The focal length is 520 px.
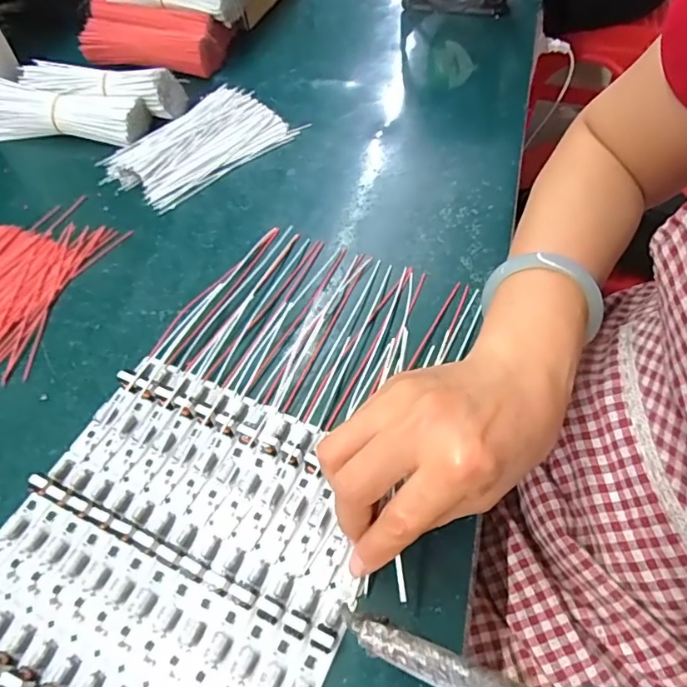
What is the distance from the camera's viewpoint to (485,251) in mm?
389

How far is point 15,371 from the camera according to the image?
0.358m

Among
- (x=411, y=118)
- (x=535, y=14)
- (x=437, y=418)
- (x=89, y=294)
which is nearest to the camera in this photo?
(x=437, y=418)

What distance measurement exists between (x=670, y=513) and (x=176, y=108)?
1.765 ft

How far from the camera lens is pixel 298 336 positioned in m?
0.361

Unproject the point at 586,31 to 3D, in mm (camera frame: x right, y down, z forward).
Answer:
(499, -639, 1047)

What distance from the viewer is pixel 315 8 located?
649 millimetres

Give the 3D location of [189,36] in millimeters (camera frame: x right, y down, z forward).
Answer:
(-162, -325, 558)

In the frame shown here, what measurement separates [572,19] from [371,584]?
1155 mm

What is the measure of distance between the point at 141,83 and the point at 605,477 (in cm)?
52.2

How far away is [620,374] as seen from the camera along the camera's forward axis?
0.323 m

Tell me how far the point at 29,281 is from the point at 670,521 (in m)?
0.462

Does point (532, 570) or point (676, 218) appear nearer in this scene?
point (676, 218)

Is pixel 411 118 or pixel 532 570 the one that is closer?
pixel 532 570

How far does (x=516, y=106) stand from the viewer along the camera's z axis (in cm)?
49.9

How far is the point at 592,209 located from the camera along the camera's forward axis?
1.036ft

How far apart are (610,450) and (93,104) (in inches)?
21.03

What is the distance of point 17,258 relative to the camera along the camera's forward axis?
0.418m

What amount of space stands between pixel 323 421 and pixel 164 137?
0.330 meters

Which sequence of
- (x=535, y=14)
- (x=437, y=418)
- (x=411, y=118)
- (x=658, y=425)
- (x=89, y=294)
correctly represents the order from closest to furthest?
(x=437, y=418) < (x=658, y=425) < (x=89, y=294) < (x=411, y=118) < (x=535, y=14)

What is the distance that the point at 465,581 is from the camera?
26.3cm

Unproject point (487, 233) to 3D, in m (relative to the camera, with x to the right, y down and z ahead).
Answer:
(0.113, -0.085, 0.400)
